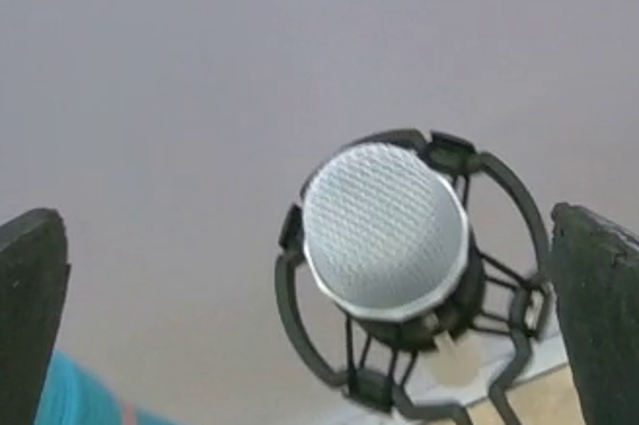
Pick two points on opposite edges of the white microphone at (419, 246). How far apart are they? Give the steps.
Actual size ≈ 4.7 cm
Opposite edges: (358, 321), (459, 197)
Size in pixels = √((459 - 358)² + (321 - 197)²) = 160 px
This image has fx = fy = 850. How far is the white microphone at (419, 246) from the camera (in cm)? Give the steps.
Depth = focal length × actual size / size in pixels = 850 × 4.7 / 160 = 25.0 cm
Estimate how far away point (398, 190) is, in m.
0.246
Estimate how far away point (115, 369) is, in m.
0.524
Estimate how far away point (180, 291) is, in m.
0.490
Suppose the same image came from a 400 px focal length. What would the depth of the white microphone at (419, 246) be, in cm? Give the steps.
Depth = focal length × actual size / size in pixels = 400 × 4.7 / 160 = 11.8 cm
